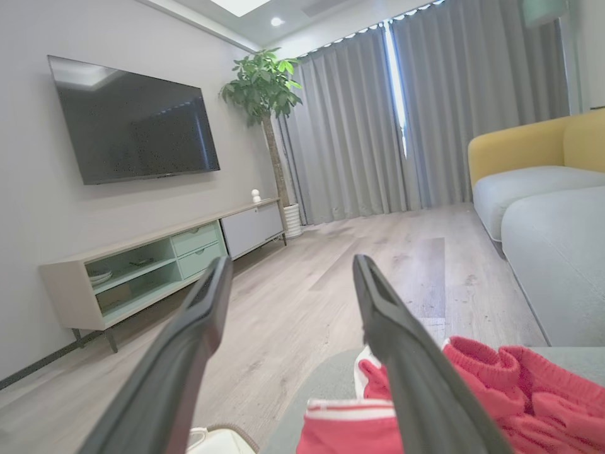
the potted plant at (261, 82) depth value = 9.9 ft.
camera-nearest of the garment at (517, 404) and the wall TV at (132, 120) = The garment.
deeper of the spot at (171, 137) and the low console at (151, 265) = The spot at (171, 137).
